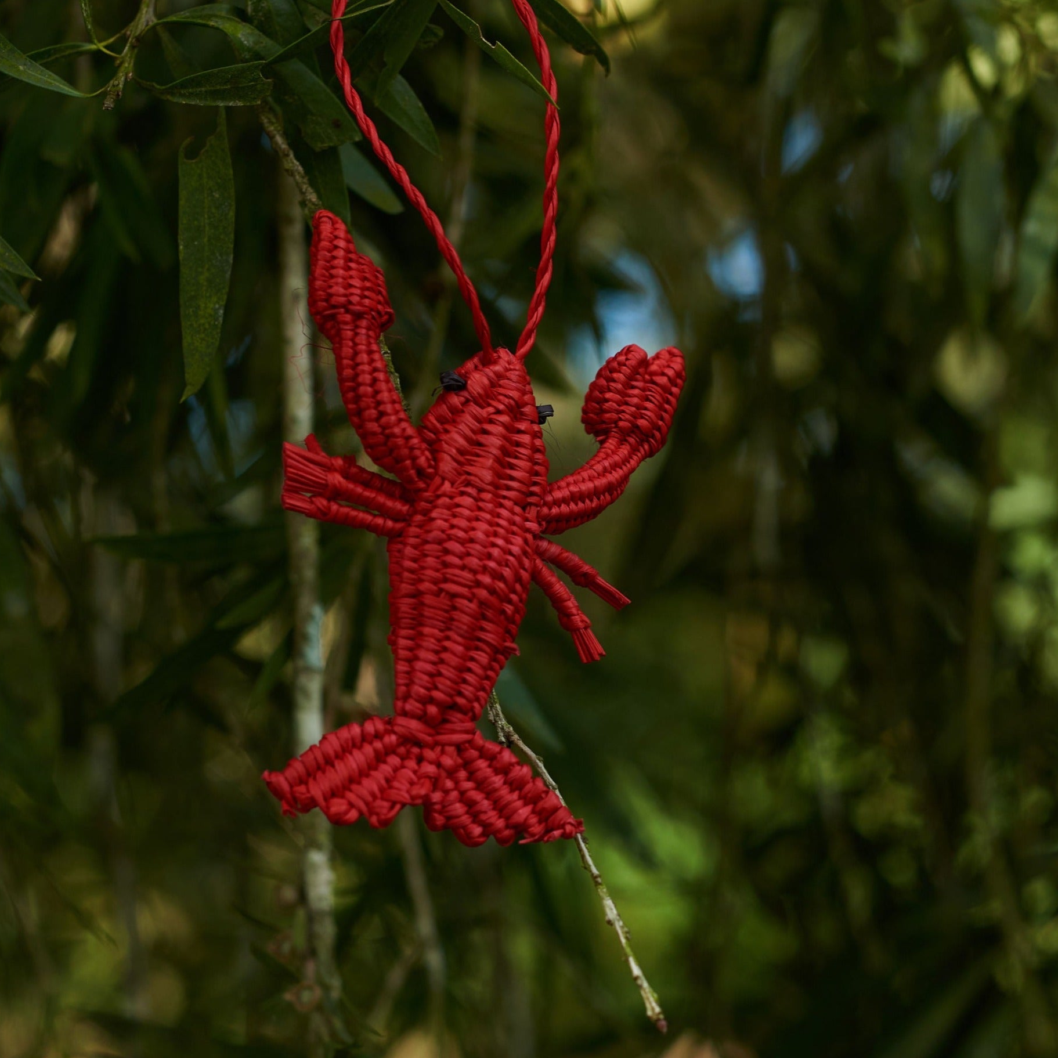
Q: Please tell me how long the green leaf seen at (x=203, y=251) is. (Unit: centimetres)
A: ~6.1 cm
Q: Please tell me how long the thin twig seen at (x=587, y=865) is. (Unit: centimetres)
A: ~7.7 cm
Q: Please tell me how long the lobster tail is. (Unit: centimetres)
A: ~6.4 cm
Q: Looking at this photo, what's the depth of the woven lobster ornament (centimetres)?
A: ~39.0 cm
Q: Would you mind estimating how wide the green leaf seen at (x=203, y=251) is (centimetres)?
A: ~1.2 cm
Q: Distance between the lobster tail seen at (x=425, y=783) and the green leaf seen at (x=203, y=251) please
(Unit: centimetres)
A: ~12.2 cm
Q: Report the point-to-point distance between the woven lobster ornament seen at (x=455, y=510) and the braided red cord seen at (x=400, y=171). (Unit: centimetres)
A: ~7.4 cm
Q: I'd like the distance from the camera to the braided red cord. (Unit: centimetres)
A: ~39.8 cm
